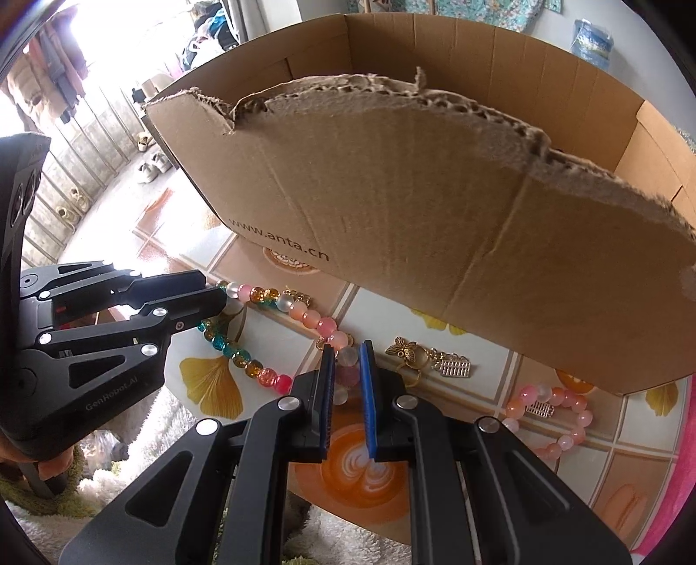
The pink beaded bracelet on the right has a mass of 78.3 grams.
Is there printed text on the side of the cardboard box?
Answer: Yes, there is.
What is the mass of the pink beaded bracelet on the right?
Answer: The pink beaded bracelet on the right has a mass of 78.3 grams.
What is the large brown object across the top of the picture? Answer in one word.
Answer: Box
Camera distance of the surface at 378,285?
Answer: 0.136 m.
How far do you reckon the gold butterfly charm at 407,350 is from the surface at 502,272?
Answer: 0.067 m.
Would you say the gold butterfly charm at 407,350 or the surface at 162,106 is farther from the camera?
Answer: The gold butterfly charm at 407,350.
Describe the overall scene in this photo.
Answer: Black grippers reach over a tiled-pattern surface where colourful beaded bracelets and a small gold charm are lying. A large open cardboard box with a torn edge stands behind them. Clothes, shoes and metal bars can be seen in the bright area at the upper left.
